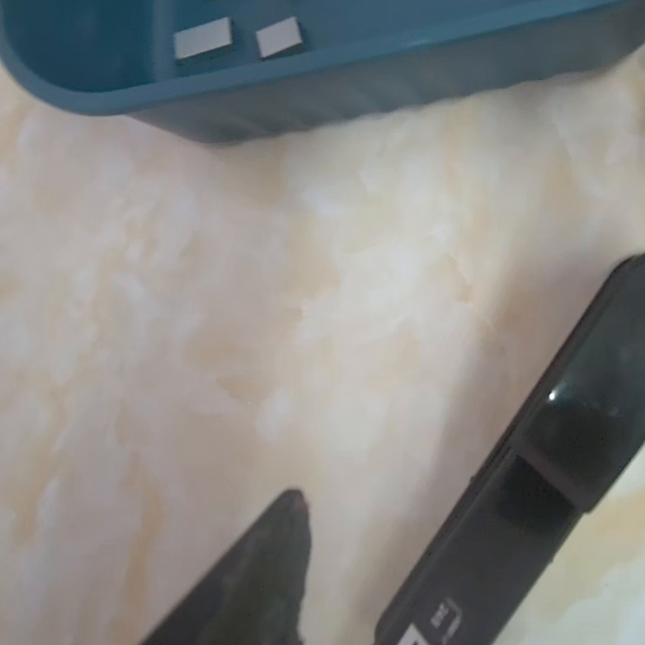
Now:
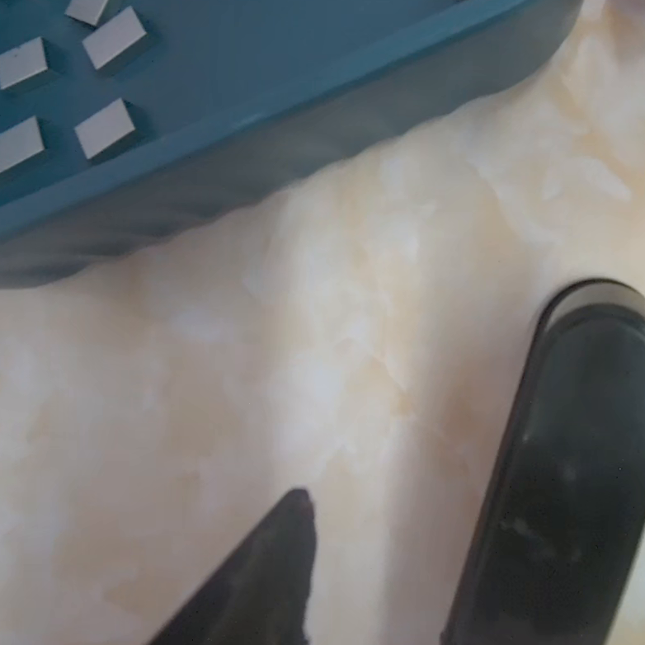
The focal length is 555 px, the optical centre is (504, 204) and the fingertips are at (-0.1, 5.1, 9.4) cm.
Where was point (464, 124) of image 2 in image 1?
[553, 91]
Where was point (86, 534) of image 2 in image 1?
[211, 335]
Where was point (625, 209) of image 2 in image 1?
out of view
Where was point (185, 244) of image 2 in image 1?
[320, 138]
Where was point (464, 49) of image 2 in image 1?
[569, 28]
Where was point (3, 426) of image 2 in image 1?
[163, 242]
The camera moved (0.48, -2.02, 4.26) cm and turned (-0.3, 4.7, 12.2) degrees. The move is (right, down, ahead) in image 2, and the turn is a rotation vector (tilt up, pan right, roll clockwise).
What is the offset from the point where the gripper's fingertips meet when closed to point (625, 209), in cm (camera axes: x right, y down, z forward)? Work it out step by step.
Match in image 1: out of view, so can't triangulate
Estimated depth ~ 16.5 cm
Right of the camera = (x - centre x) * depth / focal length = (625 - 504) * 16.5 / 555 = 3.6 cm
Down from the camera = (y - centre y) * depth / focal length = (209 - 204) * 16.5 / 555 = 0.1 cm
Offset = (right, down, depth) - fingertips = (3.6, 0.1, 16.5) - (-0.1, 5.1, 9.4) = (3.7, -5.0, 7.1) cm
Between the fingers? no
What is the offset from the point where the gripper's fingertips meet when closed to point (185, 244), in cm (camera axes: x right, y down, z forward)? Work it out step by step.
Match in image 1: (320, 138)
Lens distortion: small
With the camera's turn undone = (320, 138) rotated by (0.3, -4.7, -12.2) degrees = (258, 180)
Disparity in x = 258 - 185 = 73 px
Pixels from centre = 258 - 504 = -246 px
Depth = (focal length * move right - pixels from centre * move ahead) / disparity = (555 * 0.48 - (-246) * 4.26) / 73 = (266.4 - (-1047.96)) / 73 = 1314.36 / 73 = 18.0 cm
Right of the camera = (x - centre x) * depth / focal length = (185 - 504) * 18.0 / 555 = -10.3 cm
Down from the camera = (y - centre y) * depth / focal length = (244 - 204) * 18.0 / 555 = 1.3 cm
Offset = (right, down, depth) - fingertips = (-10.3, 1.3, 18.0) - (-0.1, 5.1, 9.4) = (-10.2, -3.8, 8.6) cm
Between the fingers? no
